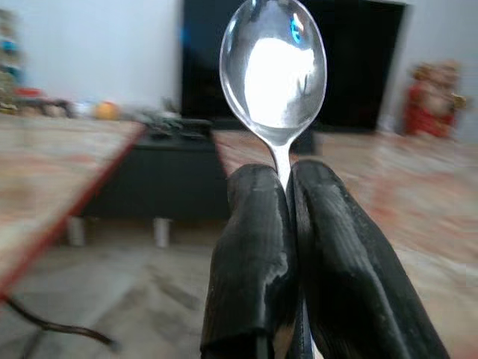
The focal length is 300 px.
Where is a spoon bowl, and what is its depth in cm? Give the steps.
Position in the image: (275, 71)
Edge pixels: (224, 93), (325, 93)
Apparent size = 325 − 224 = 101 px
Physical size ≈ 4.0 cm
Depth = focal length × physical size / apparent size = 300 × 4.0 / 101 = 11.9 cm
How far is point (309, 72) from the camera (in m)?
0.12
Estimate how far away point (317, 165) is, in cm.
8.9
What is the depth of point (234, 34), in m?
0.11
